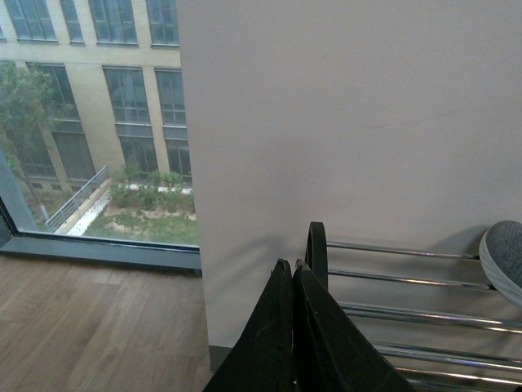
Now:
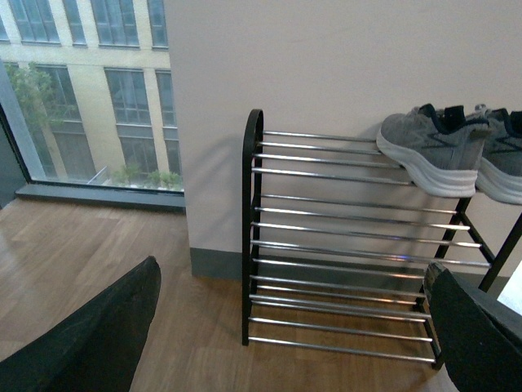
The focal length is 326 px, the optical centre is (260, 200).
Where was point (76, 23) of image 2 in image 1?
[73, 20]
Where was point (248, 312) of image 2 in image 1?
hidden
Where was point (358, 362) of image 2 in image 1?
hidden
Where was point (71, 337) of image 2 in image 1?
on the gripper
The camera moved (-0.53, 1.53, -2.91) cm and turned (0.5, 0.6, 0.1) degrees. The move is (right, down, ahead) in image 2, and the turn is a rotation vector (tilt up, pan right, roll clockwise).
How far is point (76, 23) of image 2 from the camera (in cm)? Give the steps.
Same point in image 1: (73, 20)
Lens distortion: small
Without the rotation = (73, 20) rotated by (-0.5, -0.6, -0.1) degrees = (69, 23)
Parallax in x = 69 - 76 = -7 px, too small to triangulate
Estimated depth ≈ 103.9 cm
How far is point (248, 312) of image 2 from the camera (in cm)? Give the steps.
Same point in image 1: hidden, so can't triangulate
Estimated depth ≈ 71.2 cm
